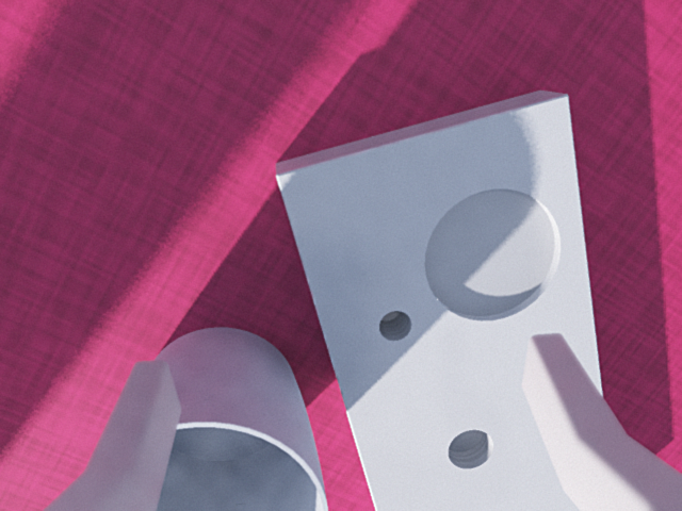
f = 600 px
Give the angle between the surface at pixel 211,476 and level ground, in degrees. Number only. 82
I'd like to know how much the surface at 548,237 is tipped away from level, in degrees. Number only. 2
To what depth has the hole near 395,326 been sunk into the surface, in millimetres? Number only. 15
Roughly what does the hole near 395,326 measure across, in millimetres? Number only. 10
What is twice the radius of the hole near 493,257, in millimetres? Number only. 43
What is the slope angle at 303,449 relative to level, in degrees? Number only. 89
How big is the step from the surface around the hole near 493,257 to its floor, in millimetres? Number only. 4
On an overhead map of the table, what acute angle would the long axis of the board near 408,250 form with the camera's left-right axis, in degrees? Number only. 76
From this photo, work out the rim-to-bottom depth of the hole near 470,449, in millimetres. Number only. 9
